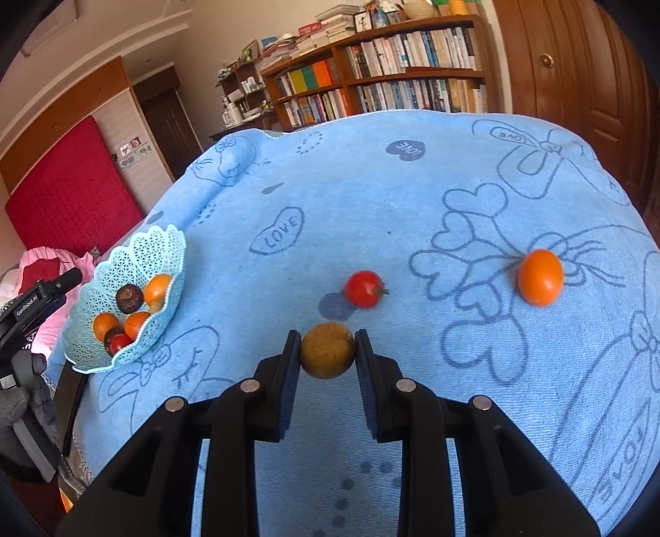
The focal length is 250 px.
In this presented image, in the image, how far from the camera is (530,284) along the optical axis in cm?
12.9

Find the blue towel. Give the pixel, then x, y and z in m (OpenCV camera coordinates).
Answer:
(371, 186), at (0.053, -0.103, 0.291)

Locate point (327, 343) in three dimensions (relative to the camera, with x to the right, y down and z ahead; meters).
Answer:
(0.000, 0.031, 0.108)

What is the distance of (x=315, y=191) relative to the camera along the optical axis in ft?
1.044

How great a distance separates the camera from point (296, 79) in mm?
1448

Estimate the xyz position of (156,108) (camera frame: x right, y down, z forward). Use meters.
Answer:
(-3.513, -3.364, 3.498)

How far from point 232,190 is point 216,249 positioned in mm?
160

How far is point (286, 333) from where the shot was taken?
0.186 m

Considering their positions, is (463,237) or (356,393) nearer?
(356,393)

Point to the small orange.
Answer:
(540, 277)

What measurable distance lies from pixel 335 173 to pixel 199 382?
1.000 ft

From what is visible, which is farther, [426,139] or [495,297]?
[426,139]

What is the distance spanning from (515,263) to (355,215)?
0.540 ft

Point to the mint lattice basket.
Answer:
(89, 355)

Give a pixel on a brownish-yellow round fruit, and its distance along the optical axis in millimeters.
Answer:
(327, 351), 106 millimeters

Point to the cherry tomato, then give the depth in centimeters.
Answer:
(364, 288), 17.1 centimeters

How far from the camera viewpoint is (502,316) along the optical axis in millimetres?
141

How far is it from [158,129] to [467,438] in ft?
19.380

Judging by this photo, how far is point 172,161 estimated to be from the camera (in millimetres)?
4185

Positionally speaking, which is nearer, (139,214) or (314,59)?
(314,59)

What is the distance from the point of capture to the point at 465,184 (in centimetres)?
24.3

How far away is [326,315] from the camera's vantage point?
0.188 meters
